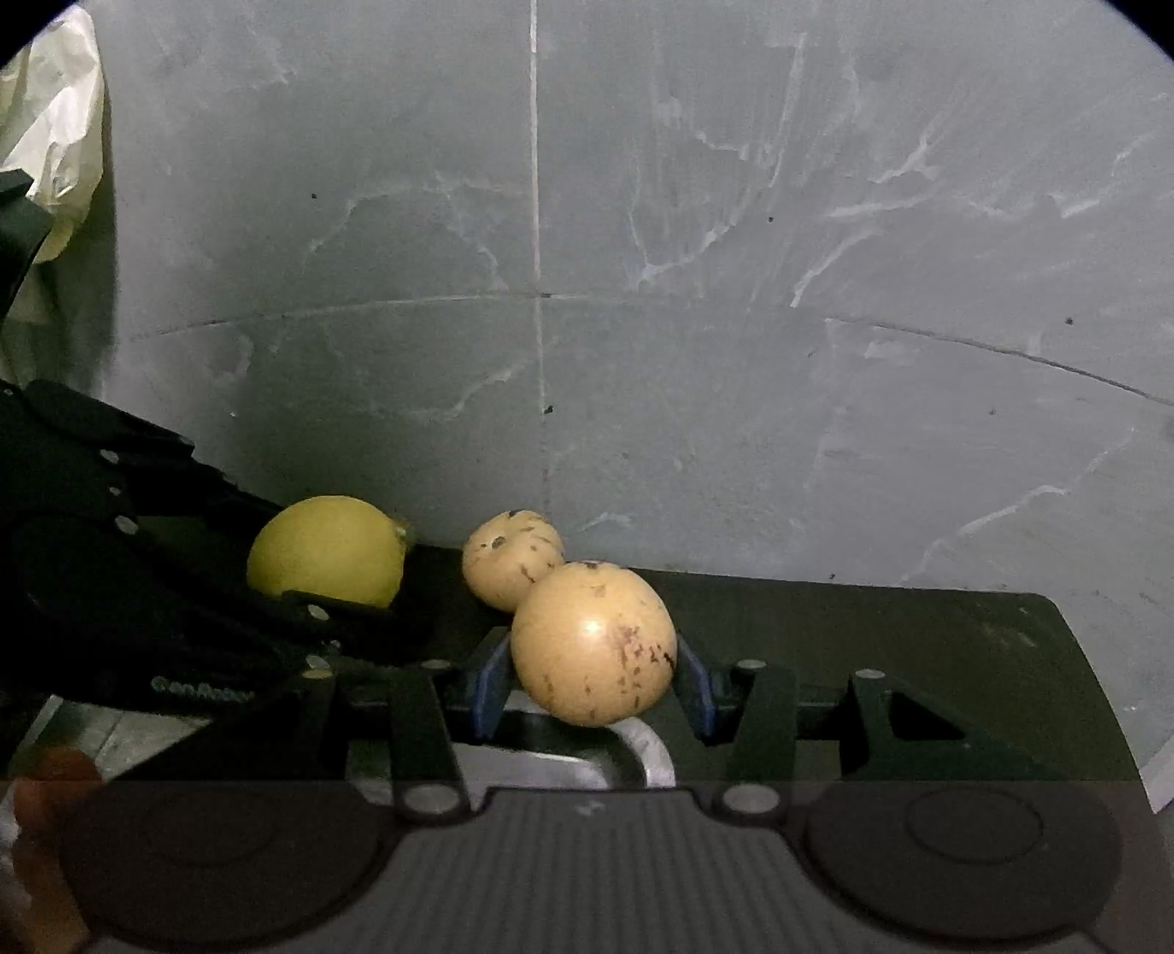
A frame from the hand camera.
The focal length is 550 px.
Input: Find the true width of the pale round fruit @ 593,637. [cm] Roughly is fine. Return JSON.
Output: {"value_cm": 4}
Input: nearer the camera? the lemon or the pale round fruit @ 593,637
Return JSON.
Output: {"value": "pale round fruit"}
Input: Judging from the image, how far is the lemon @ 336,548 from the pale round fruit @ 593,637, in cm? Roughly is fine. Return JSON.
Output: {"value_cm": 10}
